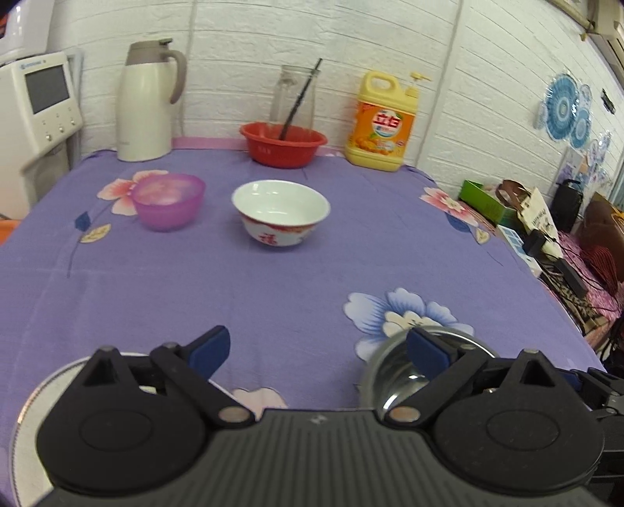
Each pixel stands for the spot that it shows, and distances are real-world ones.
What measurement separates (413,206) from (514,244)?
35.6 cm

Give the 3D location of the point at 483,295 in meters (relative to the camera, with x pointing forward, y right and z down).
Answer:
(0.340, 0.212, 0.049)

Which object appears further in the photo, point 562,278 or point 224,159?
point 562,278

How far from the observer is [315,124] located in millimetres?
669

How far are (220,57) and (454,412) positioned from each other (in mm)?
709

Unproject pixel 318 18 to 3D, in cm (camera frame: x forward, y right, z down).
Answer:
(49.6, -0.9, -54.9)

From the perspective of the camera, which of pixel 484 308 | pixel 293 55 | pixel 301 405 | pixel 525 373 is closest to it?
pixel 525 373

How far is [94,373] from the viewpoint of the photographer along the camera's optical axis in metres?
0.065

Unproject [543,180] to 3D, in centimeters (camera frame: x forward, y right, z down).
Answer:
(97.8, 98.4, -34.7)

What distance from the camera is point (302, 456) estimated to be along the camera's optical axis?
0.047 metres

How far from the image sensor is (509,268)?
1.370 feet

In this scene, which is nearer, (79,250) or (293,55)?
(79,250)

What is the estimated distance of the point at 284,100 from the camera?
1.605 feet

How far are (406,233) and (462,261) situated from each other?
3.83 inches

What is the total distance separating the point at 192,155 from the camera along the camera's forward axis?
1.750 feet

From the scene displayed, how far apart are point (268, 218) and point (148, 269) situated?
16.0 cm

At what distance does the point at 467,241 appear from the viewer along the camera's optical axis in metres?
0.454

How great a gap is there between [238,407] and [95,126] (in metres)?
0.774

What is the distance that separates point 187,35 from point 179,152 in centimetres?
28.1

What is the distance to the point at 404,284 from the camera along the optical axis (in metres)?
0.327

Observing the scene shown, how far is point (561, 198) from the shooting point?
101.6 centimetres

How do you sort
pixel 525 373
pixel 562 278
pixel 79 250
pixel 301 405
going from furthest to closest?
pixel 562 278, pixel 79 250, pixel 301 405, pixel 525 373

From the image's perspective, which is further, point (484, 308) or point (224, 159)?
point (224, 159)
